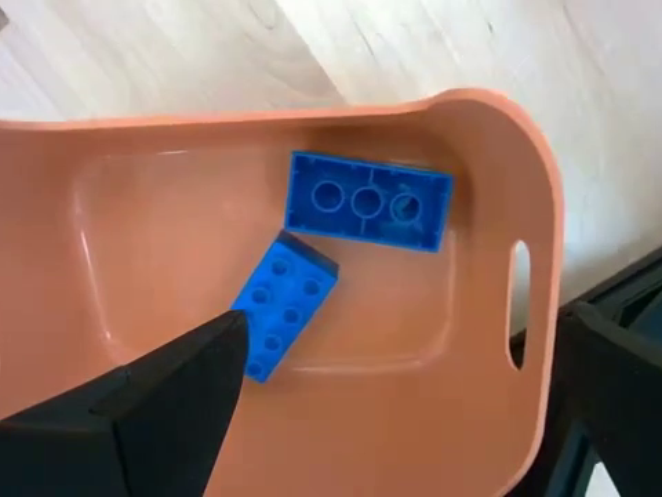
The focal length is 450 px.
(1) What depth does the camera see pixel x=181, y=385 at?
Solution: The z-distance from the camera to pixel x=181, y=385 is 7.6 cm.
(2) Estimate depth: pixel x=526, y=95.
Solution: Pixel x=526, y=95 lies at roughly 18.1 cm from the camera.
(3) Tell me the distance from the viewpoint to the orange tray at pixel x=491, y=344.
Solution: The range from the camera to the orange tray at pixel x=491, y=344 is 17.1 cm.
